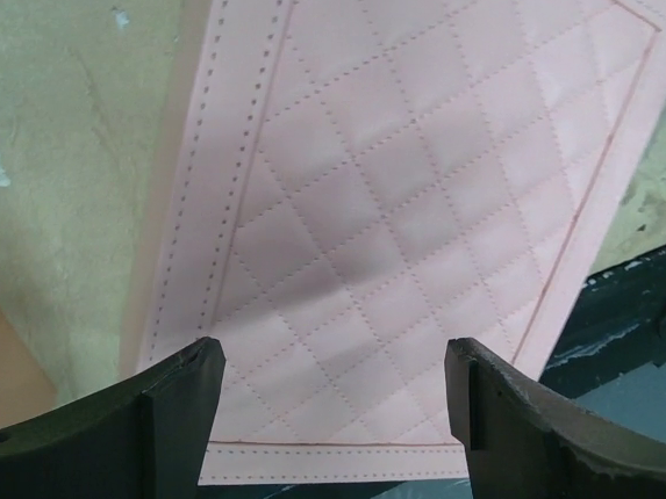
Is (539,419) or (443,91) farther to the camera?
(443,91)

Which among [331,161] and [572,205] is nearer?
[331,161]

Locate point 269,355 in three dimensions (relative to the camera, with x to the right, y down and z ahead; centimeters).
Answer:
(-2.2, 3.7, 17.6)

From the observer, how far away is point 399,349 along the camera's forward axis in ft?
0.643

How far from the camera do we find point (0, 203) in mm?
224

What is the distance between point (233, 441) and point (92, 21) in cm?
17.6

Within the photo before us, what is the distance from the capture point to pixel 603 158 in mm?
195

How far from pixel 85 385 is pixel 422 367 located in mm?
180

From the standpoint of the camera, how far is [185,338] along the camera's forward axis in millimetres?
162

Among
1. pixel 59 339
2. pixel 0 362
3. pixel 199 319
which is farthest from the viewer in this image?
pixel 59 339

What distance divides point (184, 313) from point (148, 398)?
0.207 ft

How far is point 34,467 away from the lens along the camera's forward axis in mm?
64

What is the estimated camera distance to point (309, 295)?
0.173 meters

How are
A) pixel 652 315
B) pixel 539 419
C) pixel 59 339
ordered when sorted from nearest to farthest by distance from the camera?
1. pixel 539 419
2. pixel 59 339
3. pixel 652 315

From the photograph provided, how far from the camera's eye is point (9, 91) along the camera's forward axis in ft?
0.691

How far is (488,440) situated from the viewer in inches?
4.26

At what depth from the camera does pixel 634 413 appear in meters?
0.455

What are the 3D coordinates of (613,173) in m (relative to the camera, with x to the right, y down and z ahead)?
(0.116, -0.032, 0.200)

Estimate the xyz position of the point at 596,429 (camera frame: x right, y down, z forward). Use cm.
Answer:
(4.3, 3.0, 7.8)

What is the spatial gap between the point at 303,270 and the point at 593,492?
0.119m

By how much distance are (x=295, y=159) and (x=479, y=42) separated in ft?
0.232

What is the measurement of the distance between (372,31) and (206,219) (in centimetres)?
7.3

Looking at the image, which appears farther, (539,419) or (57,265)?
(57,265)
